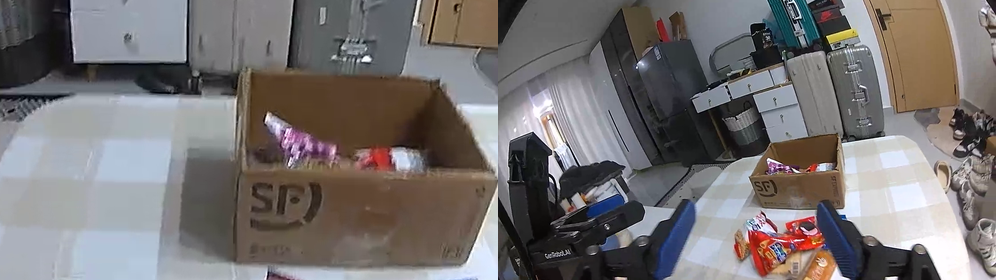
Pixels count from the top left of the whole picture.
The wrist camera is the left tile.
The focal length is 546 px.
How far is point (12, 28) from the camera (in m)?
1.605
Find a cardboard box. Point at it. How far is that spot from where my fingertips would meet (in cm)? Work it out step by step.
Where the fingertips would meet: pixel (323, 278), depth ≈ 13.1 cm
Cardboard box: pixel (363, 211), depth ≈ 46.3 cm
Ahead = object depth − fingertip depth = 46.3 − 13.1 = 33.2 cm
Right of the fingertips ≈ 3.3 cm
Down from the fingertips ≈ 2.9 cm
Distance = √(ahead² + right² + down²) = √(33.2² + 3.3² + 2.9²) = 33.5 cm
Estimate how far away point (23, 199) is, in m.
0.525
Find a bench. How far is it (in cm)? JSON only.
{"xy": [129, 198], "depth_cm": 56.1}
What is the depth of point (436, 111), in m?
0.594
